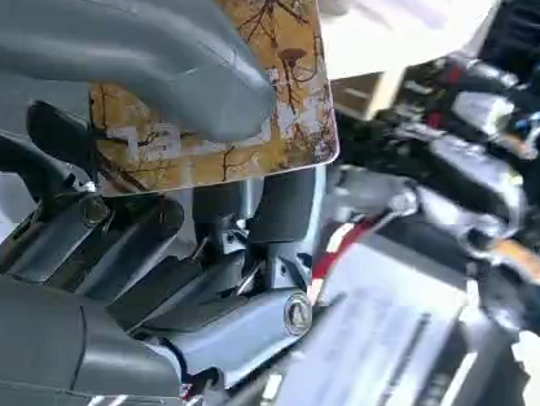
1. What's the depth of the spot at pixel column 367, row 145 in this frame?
6.3 feet
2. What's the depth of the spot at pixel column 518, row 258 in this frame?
6.6 feet
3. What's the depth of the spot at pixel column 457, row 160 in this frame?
6.5 feet
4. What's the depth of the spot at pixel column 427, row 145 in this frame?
6.4 feet
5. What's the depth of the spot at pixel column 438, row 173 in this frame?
6.5 feet
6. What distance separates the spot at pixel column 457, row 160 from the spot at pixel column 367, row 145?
1.1 feet
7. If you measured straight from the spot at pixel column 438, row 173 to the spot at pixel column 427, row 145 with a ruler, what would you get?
0.4 feet
